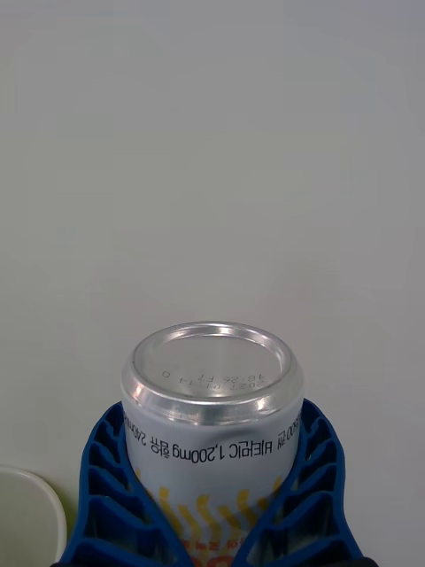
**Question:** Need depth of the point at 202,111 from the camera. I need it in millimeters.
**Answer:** It's roughly 222mm from the lens.

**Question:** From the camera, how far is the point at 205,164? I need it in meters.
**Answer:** Roughly 0.227m from the viewpoint.

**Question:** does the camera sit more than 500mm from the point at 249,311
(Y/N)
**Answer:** N

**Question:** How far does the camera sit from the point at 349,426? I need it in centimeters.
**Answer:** 23.4cm from the camera.

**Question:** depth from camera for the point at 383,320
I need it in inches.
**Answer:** Around 8.5in.

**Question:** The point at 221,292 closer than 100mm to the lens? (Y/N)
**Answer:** N

